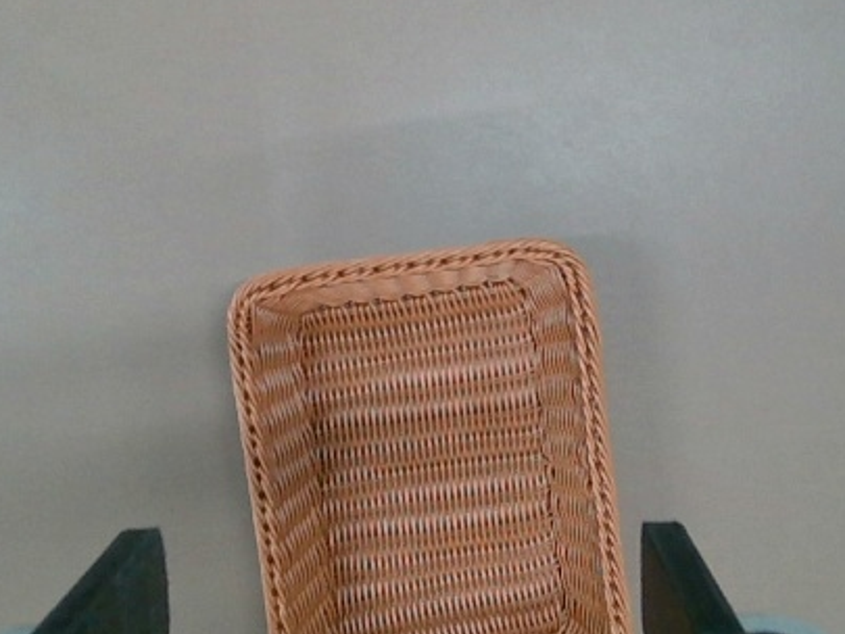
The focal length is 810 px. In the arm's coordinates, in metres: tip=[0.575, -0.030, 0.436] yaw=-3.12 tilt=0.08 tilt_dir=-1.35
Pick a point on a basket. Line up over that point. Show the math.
Basket: pixel (422, 403)
Where the gripper would land: (448, 307)
Offset right in the image ≈ -0.020 m
Offset up in the image ≈ -0.071 m
Image right, in the arm's axes = (cos(yaw), sin(yaw)) = (cos(-3.12), sin(-3.12)) = (-1.000, -0.022)
Image up, in the arm's axes = (-sin(yaw), cos(yaw)) = (0.022, -1.000)
Move = offset right * image right + offset up * image up = -0.020 * (-1.000, -0.022) + (-0.071) * (0.022, -1.000) = (0.018, 0.071) m
Target = tip + move = (0.575, -0.030) + (0.018, 0.071) = (0.593, 0.041) m
Distance to move = sqrt(0.018^2 + 0.071^2) = 0.073 m
Lined up before the move (within 0.02 m)? 0.073 >= 0.02, so no
